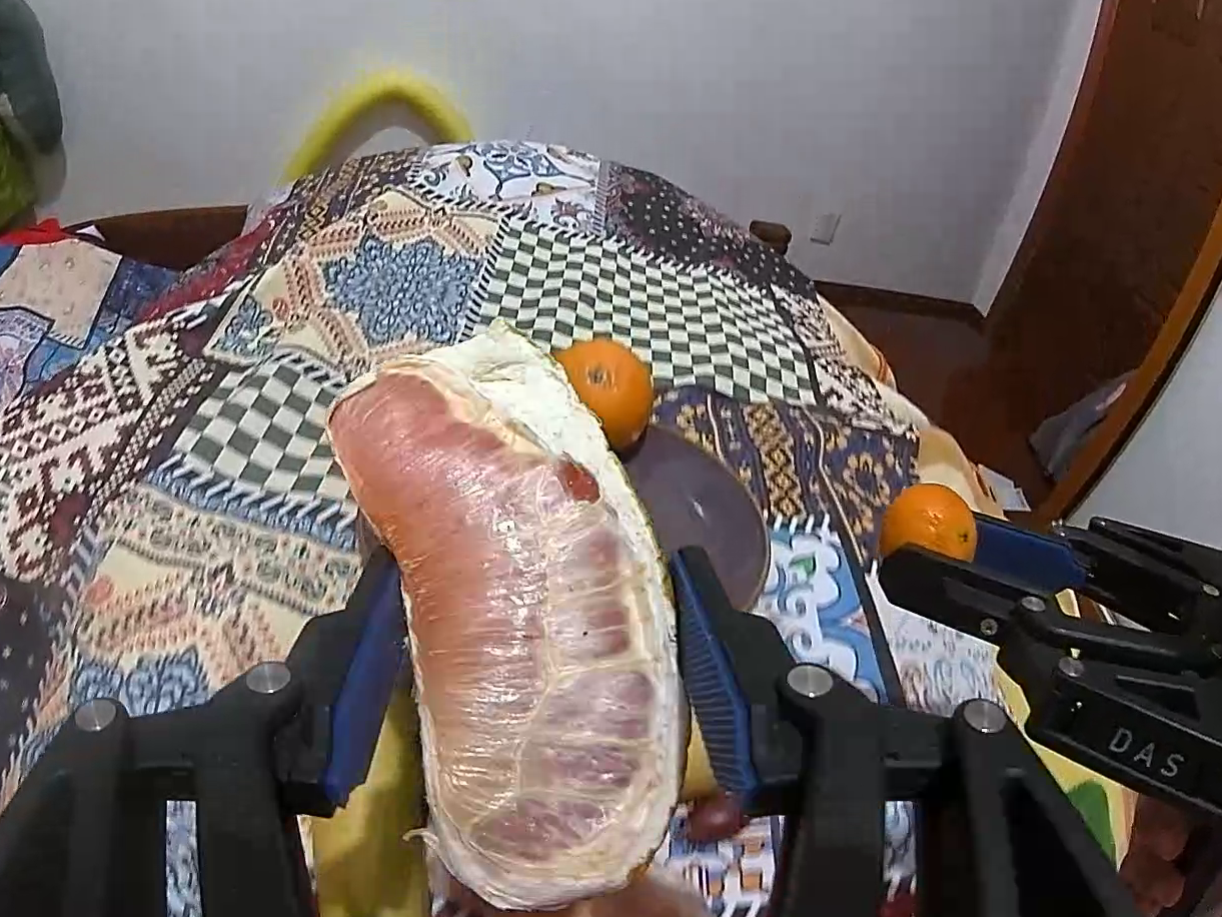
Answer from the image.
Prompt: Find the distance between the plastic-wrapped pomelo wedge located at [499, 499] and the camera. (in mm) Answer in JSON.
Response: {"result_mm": 110}

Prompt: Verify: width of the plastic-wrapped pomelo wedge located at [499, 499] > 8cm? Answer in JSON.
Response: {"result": false}

